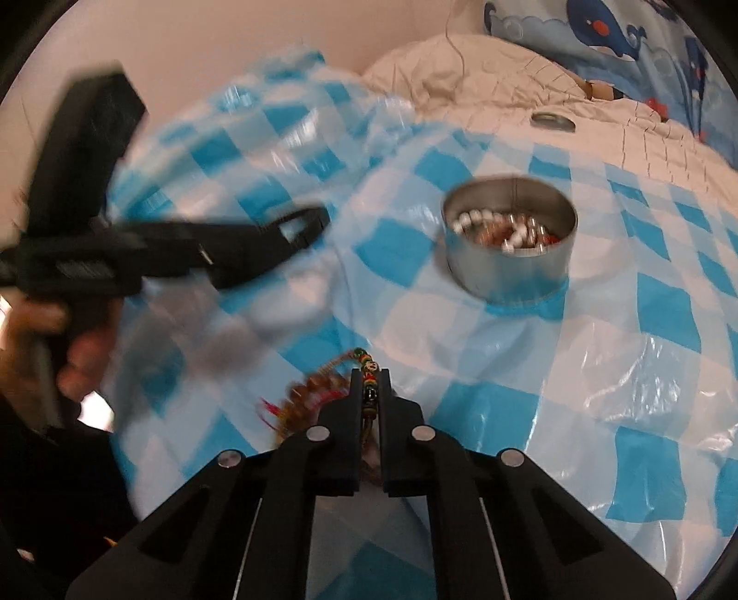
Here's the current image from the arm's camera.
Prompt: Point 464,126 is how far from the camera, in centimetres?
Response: 45.9

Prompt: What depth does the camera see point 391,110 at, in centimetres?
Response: 33.8

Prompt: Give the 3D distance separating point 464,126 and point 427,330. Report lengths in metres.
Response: 0.495

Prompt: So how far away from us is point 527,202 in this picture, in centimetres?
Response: 19.7

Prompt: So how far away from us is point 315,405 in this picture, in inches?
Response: 5.7

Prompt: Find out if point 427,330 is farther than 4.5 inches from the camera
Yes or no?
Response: Yes

